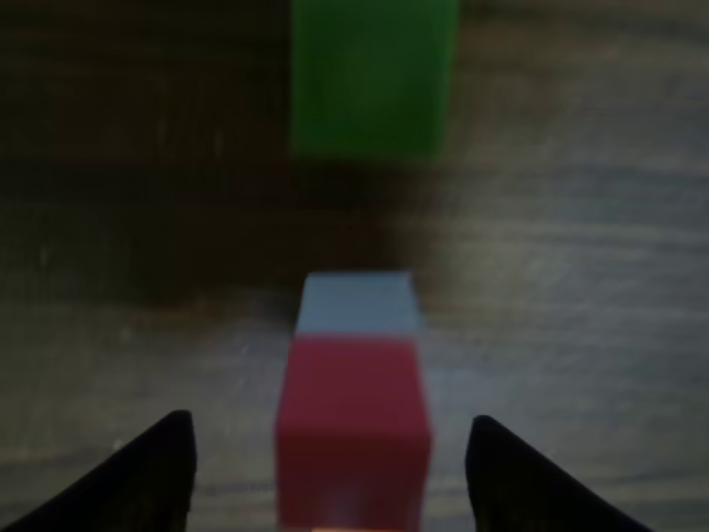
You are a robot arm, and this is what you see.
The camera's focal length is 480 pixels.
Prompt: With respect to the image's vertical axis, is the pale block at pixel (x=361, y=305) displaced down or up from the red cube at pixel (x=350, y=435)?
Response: up

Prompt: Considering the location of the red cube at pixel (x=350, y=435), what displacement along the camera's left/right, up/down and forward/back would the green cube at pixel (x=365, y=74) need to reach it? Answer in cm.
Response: 0 to the left, then 6 down, then 0 back

